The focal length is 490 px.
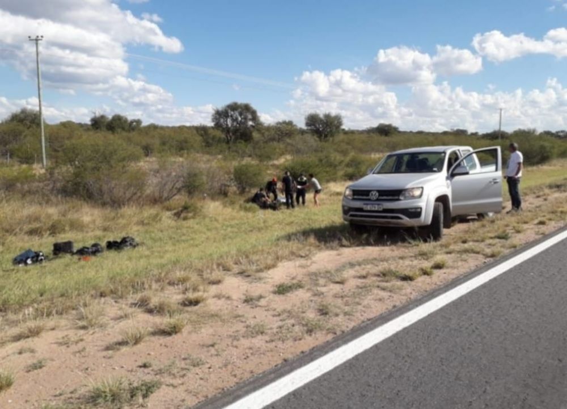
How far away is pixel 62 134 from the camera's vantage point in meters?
41.0

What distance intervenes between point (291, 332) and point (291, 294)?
1236 millimetres

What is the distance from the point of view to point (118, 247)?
44.3ft

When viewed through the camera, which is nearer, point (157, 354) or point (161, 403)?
point (161, 403)

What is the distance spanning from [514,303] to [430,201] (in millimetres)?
3799

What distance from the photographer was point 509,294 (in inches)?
209

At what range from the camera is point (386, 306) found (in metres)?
5.00

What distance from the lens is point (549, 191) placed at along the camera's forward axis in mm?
17688

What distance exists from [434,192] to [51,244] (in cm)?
1170

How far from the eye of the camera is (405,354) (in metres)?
3.82

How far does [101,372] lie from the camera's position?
3639mm

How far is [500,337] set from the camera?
416cm

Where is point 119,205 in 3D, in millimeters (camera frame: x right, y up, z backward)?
(-7179, -25, -21656)

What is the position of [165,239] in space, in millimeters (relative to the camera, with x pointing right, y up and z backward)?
(-3683, -1083, -15445)

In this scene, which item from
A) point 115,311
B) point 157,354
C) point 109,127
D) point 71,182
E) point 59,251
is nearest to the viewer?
point 157,354

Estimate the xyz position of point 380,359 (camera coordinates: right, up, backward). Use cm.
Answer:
(73, -118, -374)

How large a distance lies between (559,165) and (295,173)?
31.1 m

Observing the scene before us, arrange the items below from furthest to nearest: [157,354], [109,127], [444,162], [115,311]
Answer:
[109,127]
[444,162]
[115,311]
[157,354]

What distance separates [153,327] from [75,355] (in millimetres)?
746

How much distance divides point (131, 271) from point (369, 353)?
210 inches

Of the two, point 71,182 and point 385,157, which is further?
point 71,182

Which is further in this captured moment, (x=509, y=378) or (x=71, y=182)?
(x=71, y=182)

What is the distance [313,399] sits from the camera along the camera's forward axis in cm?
318
